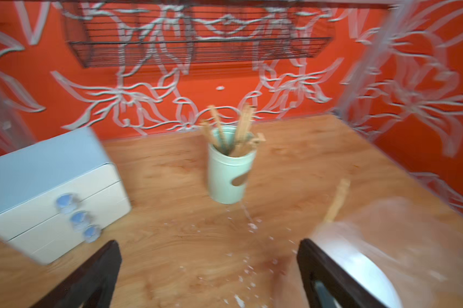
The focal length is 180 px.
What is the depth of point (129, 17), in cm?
42.6
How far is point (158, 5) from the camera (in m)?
0.426
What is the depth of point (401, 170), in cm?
57.2
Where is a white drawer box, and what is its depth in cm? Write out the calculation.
Position in the image: (65, 165)
Endpoints: (30, 146), (70, 249)
Size in pixels = √((70 − 30)² + (249 − 146)²) = 110 px
Physical size ≈ 19.8 cm
Distance from the camera = focal length × physical size / size in pixels = 180 × 19.8 / 110 = 32.4 cm
